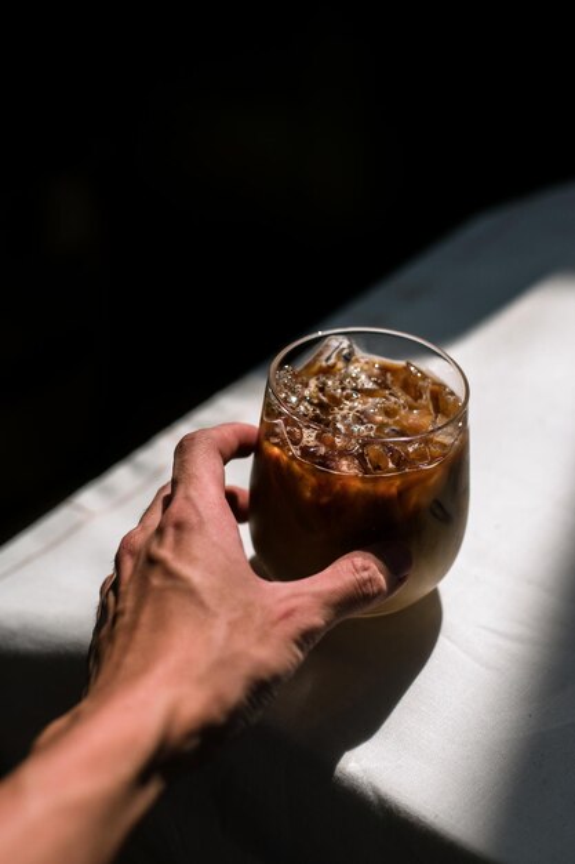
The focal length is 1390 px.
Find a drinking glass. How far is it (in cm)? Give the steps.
Location: (360, 457)
Edges: (368, 612), (379, 330)
Span in pixels = sqrt((379 - 368)^2 + (612 - 330)^2) = 282 px
Actual span ≈ 10.8 cm
Depth = focal length * actual span / span in pixels = 1390 * 10.8 / 282 = 53.2 cm
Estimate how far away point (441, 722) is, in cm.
51.9
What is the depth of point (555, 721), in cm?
51.6
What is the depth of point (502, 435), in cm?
66.1
